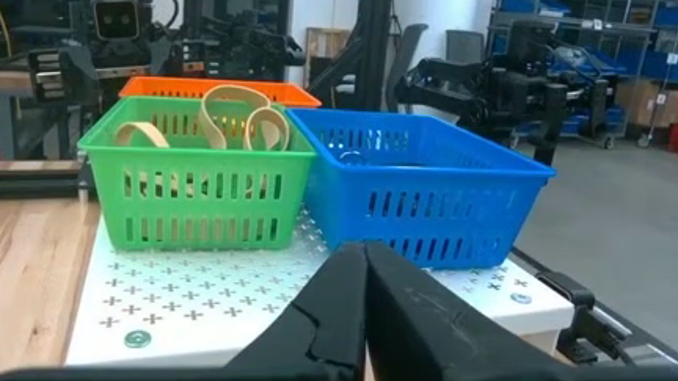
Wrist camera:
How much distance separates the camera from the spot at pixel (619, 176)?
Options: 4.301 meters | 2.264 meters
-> 4.301 meters
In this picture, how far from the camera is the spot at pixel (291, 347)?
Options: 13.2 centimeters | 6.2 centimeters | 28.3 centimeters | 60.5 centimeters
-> 6.2 centimeters
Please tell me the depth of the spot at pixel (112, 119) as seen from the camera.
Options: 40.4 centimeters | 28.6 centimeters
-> 28.6 centimeters
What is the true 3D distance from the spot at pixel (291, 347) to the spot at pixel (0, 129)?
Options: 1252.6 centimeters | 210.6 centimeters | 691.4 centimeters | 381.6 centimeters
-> 210.6 centimeters
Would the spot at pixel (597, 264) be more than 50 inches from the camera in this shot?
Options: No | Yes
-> Yes
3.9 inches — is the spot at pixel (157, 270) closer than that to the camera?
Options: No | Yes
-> No
